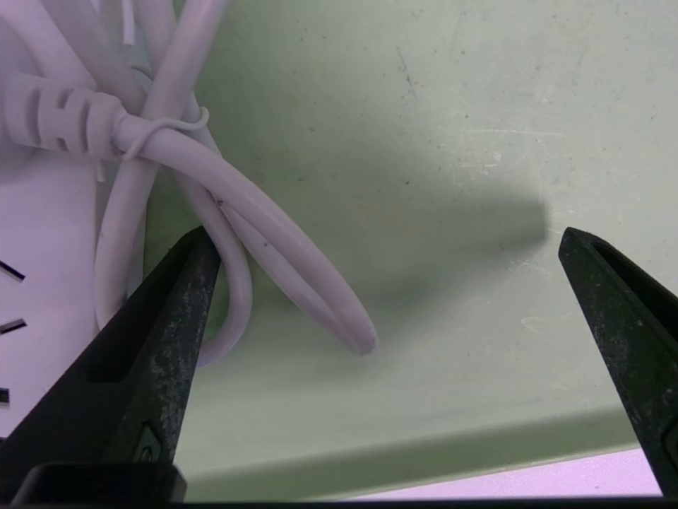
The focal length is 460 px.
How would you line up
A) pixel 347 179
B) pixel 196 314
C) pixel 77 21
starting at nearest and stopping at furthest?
pixel 77 21
pixel 196 314
pixel 347 179

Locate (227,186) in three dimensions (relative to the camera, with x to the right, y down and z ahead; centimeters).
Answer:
(-2.0, -1.2, 8.4)

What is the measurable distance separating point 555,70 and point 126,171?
0.350 ft

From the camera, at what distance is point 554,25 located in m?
0.11

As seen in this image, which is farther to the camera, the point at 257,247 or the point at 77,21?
the point at 257,247

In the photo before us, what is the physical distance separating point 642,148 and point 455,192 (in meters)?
0.06

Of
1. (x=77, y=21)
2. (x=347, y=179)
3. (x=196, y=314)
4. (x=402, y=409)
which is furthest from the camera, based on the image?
(x=402, y=409)

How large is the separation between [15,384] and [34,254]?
3.3cm

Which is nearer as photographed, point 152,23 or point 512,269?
point 152,23

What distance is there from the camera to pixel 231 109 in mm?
117

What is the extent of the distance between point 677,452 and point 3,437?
0.14 m

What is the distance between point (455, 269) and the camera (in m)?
0.13

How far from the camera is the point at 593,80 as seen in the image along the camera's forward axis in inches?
4.67

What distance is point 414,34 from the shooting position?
11.3 cm

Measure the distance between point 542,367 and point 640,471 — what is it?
70 millimetres

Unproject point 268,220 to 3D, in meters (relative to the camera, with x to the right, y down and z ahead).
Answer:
(-0.013, -0.007, 0.088)

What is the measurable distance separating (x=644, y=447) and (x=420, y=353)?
0.220 ft

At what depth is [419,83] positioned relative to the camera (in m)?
0.12

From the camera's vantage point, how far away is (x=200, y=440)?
149 millimetres

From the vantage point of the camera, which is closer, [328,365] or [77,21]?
[77,21]

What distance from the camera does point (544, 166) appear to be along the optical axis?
0.13 meters

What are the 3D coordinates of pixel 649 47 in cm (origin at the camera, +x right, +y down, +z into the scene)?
(8.2, -5.5, 11.7)

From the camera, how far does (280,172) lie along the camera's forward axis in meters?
0.12
